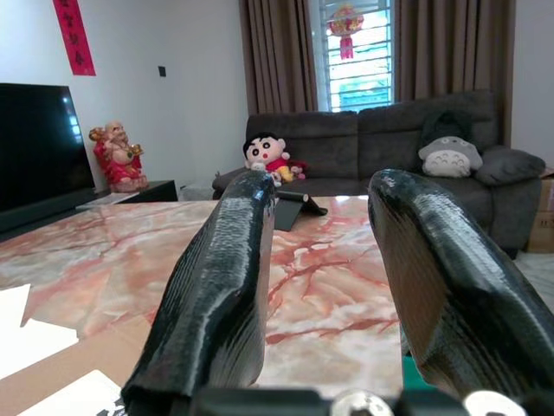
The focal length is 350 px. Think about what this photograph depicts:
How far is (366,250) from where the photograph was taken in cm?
53.4

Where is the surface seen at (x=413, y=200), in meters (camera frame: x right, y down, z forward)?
(0.029, -0.001, 0.072)

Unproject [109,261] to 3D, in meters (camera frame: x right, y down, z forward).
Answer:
(-0.285, 0.100, 0.613)

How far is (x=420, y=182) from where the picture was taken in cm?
7.8

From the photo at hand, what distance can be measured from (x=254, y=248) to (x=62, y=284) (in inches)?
23.07

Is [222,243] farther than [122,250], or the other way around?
[122,250]

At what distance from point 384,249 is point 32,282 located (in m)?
0.640

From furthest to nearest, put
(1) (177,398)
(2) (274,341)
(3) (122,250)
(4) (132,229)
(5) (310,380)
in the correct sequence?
(4) (132,229) → (3) (122,250) → (2) (274,341) → (5) (310,380) → (1) (177,398)

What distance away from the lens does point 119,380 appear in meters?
0.276

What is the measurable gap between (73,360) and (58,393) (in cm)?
3.6

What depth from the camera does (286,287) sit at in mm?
453

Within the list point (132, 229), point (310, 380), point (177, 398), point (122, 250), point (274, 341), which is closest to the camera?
point (177, 398)

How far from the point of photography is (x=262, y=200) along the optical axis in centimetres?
7.3

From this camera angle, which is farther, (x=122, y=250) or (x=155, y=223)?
(x=155, y=223)

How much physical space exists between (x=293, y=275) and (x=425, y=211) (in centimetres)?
42.6

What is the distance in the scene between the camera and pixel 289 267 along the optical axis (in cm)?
50.7

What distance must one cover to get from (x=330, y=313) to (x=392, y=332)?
6.9cm

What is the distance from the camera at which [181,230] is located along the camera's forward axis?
735 mm

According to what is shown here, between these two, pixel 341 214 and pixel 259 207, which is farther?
pixel 341 214

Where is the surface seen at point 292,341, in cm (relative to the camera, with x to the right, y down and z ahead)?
(1.8, 13.7, 34.8)

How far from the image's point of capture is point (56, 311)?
0.460 metres

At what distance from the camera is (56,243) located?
758 mm
